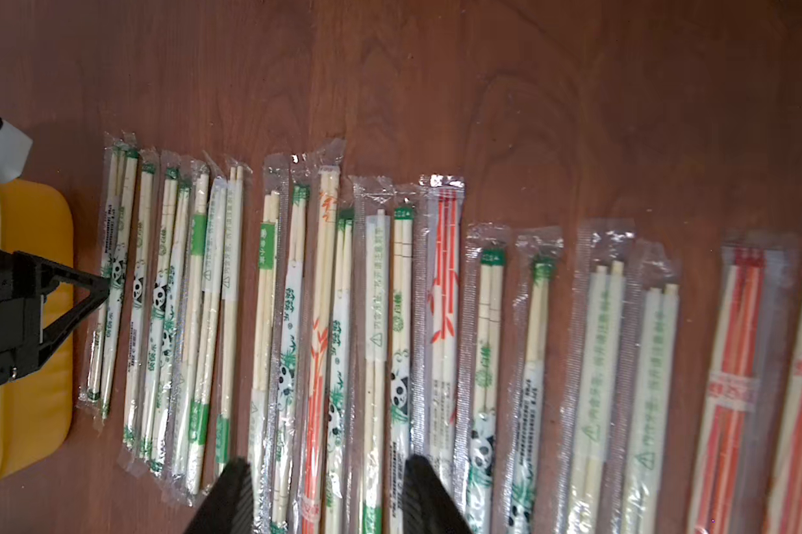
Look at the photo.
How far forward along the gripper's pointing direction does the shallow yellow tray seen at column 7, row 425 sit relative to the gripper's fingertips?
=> 16.1 centimeters
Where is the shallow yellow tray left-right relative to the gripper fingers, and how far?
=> left by 23.9 centimeters
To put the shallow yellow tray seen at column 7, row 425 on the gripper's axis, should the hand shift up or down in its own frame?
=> down
